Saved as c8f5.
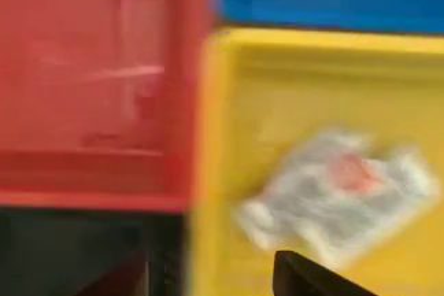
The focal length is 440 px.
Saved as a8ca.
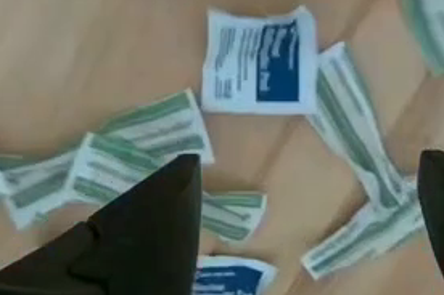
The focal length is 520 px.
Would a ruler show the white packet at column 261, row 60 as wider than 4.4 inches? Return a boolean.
False

